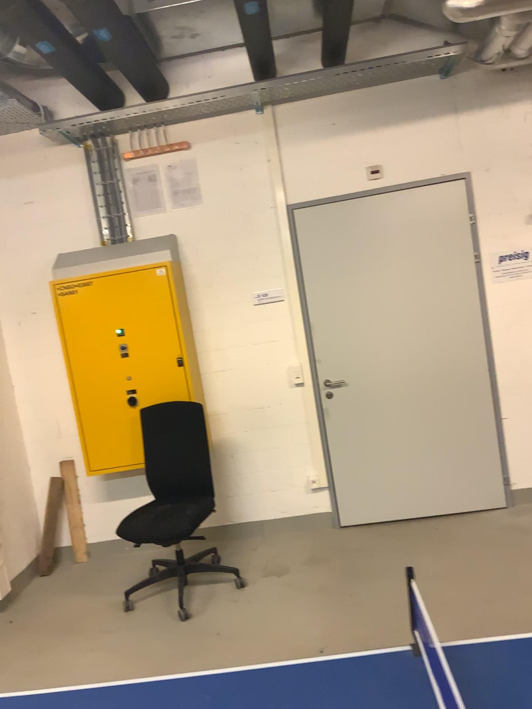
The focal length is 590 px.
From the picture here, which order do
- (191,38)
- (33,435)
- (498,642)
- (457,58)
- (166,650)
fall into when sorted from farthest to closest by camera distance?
(33,435) > (191,38) > (457,58) > (166,650) > (498,642)

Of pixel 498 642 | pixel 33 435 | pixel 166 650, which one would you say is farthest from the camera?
pixel 33 435

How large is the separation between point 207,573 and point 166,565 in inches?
14.4

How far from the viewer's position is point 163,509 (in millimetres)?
3451

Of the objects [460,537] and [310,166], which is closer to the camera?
[460,537]

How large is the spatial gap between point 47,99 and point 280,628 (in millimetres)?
3519

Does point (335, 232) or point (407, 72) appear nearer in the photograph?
point (407, 72)

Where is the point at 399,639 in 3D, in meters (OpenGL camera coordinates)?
(0.64, -1.39, -2.80)

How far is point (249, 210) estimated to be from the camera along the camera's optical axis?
3975 millimetres

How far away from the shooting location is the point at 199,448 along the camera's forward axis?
364 cm

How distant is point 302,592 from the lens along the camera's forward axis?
3.26 meters

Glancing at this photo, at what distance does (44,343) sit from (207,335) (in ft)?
3.84

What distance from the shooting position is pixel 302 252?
13.0 feet

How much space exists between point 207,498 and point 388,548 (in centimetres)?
117

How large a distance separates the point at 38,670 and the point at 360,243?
304cm

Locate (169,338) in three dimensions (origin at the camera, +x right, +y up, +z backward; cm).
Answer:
(-61, 6, -377)

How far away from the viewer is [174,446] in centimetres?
368

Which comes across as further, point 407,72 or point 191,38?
point 191,38

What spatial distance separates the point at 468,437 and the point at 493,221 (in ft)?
4.73

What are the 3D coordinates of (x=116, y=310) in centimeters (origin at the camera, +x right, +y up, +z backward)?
(-95, 24, -379)

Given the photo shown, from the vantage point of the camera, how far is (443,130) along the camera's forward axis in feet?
12.6

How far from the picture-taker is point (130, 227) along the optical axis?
4.04 meters

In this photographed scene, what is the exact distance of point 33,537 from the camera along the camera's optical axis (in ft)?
13.5
